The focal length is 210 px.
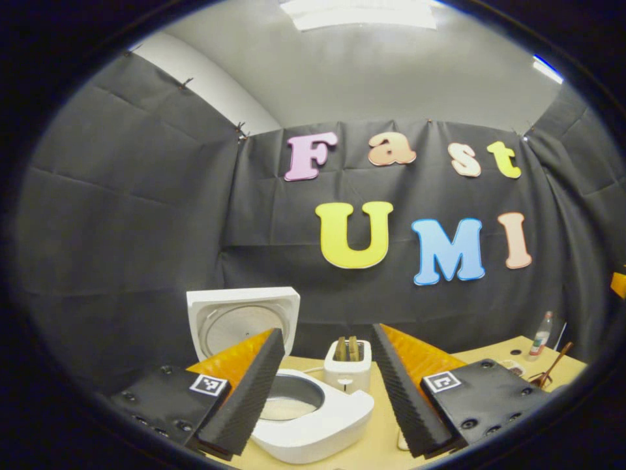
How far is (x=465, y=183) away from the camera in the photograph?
789 millimetres

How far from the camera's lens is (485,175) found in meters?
0.755

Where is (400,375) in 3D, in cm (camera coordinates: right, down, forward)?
(4.4, 8.2, 7.8)

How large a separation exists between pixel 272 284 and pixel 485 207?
1.118m

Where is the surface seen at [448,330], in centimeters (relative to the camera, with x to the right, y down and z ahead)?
(57.3, 46.3, 66.0)

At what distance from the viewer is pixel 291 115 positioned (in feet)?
8.420

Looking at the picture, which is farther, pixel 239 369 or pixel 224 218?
pixel 224 218

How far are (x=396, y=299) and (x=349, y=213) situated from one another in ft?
1.575

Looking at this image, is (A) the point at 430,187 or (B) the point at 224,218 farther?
(B) the point at 224,218

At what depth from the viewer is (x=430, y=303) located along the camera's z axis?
728 millimetres

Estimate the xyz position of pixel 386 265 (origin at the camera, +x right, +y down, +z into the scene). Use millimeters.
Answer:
(310, 146, 836)

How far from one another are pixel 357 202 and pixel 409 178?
0.976ft

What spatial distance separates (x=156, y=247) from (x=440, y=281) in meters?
1.200

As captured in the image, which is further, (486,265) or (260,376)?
(486,265)

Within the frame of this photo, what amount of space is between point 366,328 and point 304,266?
42.0cm

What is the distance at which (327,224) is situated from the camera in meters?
0.955

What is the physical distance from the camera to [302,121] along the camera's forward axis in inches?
106.03

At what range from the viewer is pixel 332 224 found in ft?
3.109

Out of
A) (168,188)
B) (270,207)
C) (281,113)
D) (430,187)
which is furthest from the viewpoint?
(281,113)

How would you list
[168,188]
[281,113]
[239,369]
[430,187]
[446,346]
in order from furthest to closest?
1. [281,113]
2. [430,187]
3. [168,188]
4. [446,346]
5. [239,369]

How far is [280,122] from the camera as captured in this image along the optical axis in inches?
108.66

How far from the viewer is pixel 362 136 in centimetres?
102.9

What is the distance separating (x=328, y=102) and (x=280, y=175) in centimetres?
194.5
